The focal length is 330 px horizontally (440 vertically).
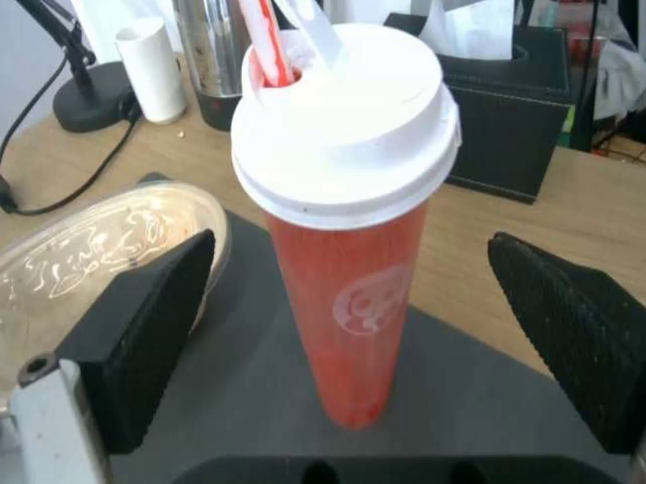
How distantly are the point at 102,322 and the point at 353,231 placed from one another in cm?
7.3

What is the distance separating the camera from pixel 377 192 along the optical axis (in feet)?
0.338

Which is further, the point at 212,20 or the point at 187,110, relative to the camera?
the point at 187,110

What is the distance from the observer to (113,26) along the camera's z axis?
30.38 inches

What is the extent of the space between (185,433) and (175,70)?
405mm

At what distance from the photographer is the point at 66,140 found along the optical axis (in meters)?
0.515

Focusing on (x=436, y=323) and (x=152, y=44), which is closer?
(x=436, y=323)

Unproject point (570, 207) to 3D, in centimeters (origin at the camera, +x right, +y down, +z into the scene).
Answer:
(26.3, -2.7, 34.4)

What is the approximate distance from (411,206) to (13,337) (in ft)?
1.040

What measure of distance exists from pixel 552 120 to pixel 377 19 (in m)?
0.248

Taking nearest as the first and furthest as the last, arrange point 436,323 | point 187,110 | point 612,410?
point 612,410 → point 436,323 → point 187,110

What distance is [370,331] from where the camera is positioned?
15.7 cm

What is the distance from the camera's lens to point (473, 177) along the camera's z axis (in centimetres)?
36.8

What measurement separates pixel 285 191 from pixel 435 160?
50 mm

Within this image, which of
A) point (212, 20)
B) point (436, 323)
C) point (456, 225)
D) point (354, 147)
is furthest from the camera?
point (212, 20)

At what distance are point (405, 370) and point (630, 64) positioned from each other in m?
1.644

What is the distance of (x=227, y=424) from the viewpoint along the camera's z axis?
0.817ft

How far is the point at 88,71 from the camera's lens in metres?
0.586

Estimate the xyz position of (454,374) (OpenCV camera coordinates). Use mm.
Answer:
(103, 78, 256)

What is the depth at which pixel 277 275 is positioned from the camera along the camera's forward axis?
1.065ft

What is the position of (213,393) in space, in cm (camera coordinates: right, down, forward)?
(-8.8, 9.2, 26.3)

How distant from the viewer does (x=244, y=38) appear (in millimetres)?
433

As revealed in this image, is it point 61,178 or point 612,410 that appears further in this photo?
point 61,178
